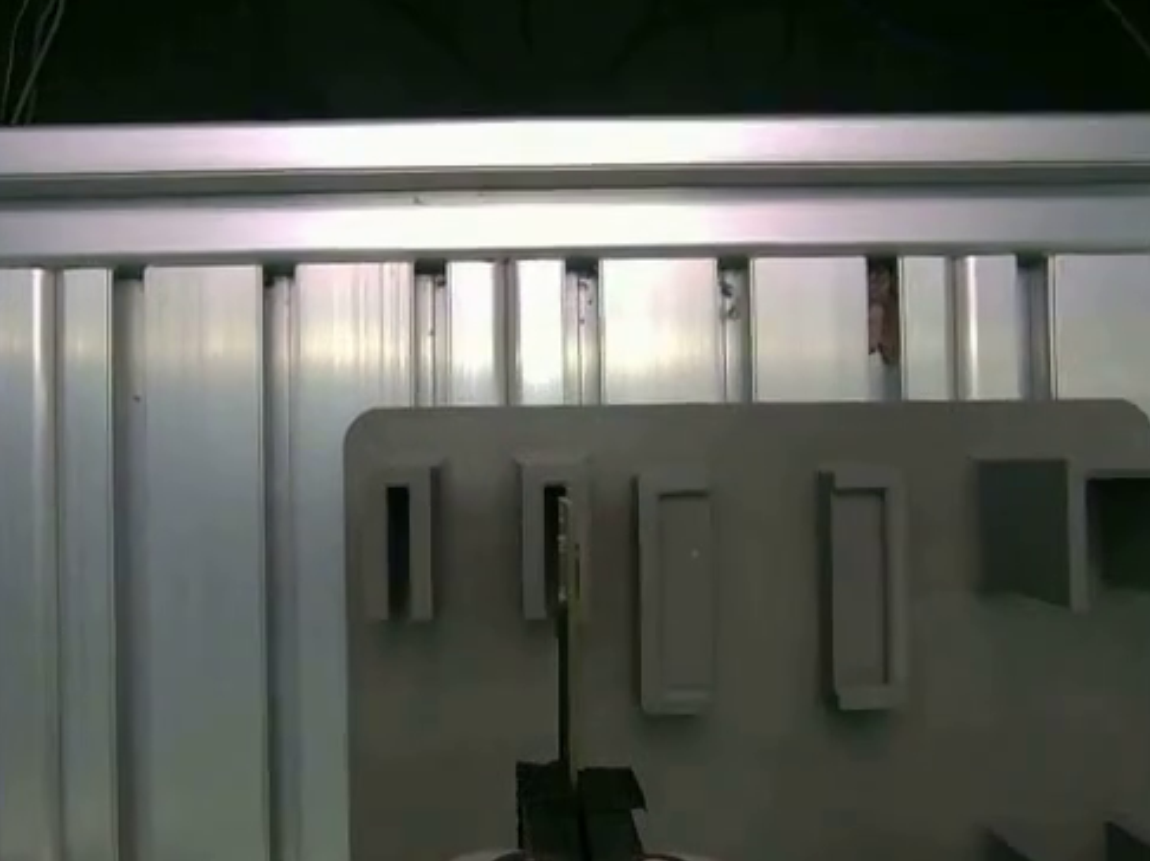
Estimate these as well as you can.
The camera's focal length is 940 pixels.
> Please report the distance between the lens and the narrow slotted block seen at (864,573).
I'd estimate 9.0 in.
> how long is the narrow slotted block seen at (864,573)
2.3 in, roughly.
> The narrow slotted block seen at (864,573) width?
About 0.8 in across.
